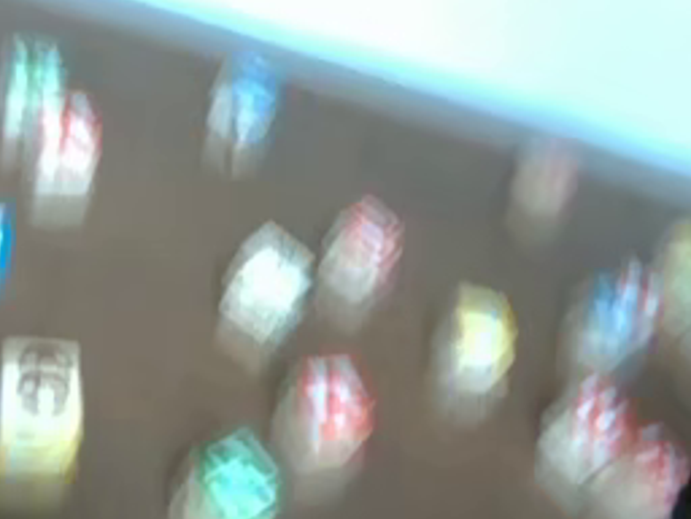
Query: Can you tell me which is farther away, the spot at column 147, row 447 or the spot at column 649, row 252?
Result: the spot at column 649, row 252
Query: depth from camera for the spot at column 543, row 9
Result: 0.676 m
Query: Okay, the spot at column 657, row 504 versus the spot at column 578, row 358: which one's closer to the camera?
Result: the spot at column 657, row 504
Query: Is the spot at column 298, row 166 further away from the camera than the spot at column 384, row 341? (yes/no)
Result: yes
